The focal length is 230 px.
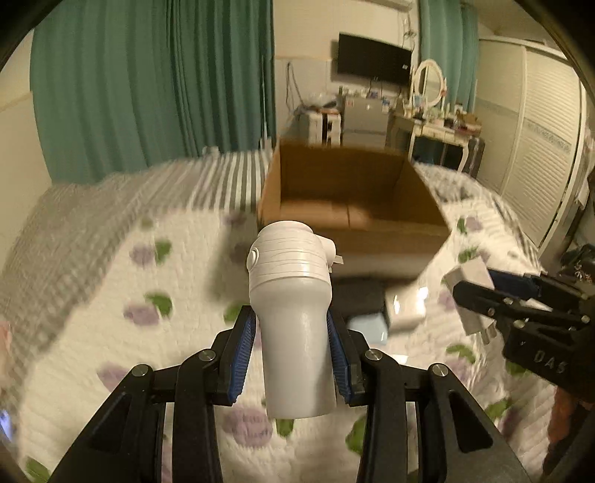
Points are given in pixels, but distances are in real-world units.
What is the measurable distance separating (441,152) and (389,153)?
236.1 cm

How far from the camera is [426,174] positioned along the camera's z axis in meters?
0.53

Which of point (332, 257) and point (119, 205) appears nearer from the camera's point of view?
point (332, 257)

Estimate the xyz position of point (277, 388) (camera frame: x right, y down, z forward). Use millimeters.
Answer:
(-4, 55, 83)

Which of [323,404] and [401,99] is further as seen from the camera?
[401,99]

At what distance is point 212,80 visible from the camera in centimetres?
155.2

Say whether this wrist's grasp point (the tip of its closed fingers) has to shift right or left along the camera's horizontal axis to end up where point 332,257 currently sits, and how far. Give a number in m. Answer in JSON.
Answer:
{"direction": "right", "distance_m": 0.024}

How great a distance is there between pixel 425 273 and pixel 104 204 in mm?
635

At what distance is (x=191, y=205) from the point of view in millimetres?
370

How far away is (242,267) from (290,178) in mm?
172

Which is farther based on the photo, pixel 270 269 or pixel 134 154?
pixel 134 154

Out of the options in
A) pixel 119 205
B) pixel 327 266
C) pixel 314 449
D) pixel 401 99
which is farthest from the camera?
pixel 401 99

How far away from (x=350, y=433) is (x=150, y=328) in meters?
0.24

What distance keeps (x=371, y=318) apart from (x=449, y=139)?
2165 millimetres

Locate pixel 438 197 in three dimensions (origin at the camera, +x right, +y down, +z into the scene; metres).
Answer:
(0.320, -0.121, 0.399)

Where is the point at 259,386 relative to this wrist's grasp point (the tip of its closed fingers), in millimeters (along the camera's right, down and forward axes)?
(-29, 97, 68)

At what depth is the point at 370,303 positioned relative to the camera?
0.25 m

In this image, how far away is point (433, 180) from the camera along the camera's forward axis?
0.48m

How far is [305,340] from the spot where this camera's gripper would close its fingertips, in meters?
0.04

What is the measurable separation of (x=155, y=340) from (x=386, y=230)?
269 mm

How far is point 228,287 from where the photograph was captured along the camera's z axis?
28.2cm

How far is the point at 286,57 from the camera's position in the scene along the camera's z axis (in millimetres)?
1448

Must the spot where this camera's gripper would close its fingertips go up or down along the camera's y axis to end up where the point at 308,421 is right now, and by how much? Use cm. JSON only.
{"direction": "down", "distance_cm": 12.4}

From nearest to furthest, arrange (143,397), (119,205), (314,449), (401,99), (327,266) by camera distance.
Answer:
(143,397)
(327,266)
(314,449)
(119,205)
(401,99)

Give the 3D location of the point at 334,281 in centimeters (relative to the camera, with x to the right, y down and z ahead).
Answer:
(5.5, 3.3, 27.0)

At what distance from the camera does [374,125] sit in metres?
1.56

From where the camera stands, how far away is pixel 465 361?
197 mm
